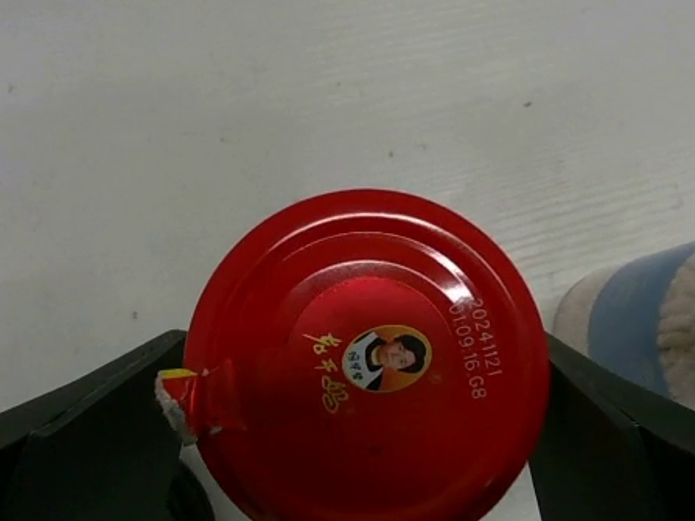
camera depth of the spot at (369, 66): 26 cm
greater camera distance (the spot at (633, 366), the spot at (226, 347)): the spot at (633, 366)
range to the spot at (187, 375): 10 cm
the spot at (80, 22) depth (from camera): 26 cm
the spot at (618, 103) camera distance: 25 cm
the spot at (162, 218) depth: 25 cm
